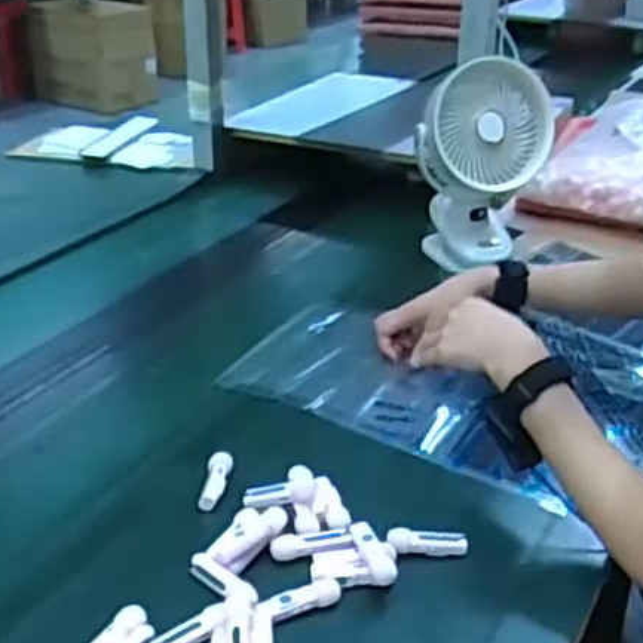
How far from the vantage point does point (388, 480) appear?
2.792 feet

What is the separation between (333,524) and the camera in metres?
0.76

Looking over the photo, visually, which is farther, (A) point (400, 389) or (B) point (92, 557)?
(A) point (400, 389)

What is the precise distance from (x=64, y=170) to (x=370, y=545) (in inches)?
43.45

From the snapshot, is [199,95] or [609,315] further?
[199,95]

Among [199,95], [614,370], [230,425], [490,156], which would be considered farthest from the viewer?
[199,95]

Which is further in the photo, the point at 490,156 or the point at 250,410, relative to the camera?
the point at 490,156

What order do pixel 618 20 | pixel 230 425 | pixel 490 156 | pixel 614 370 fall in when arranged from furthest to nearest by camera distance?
pixel 618 20 > pixel 490 156 > pixel 614 370 > pixel 230 425

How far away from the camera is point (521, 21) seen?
109.38 inches

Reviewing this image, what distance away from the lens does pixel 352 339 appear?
3.428 feet

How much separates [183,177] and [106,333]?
0.48 metres

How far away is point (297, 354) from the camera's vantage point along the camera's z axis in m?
1.01

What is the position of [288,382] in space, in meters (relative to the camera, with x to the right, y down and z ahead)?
(-0.034, 0.063, 0.965)

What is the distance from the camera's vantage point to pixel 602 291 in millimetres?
1059

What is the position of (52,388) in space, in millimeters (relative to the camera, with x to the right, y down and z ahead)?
(-279, 70, 982)

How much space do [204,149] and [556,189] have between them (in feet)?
1.87

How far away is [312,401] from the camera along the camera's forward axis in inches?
36.98

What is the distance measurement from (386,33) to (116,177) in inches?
46.50

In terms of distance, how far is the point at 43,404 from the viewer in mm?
951

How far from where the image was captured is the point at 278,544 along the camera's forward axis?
739mm

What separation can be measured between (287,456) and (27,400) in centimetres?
28.7

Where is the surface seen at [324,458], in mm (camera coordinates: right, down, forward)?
(3, 127, 867)

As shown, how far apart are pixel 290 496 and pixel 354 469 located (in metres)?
0.10
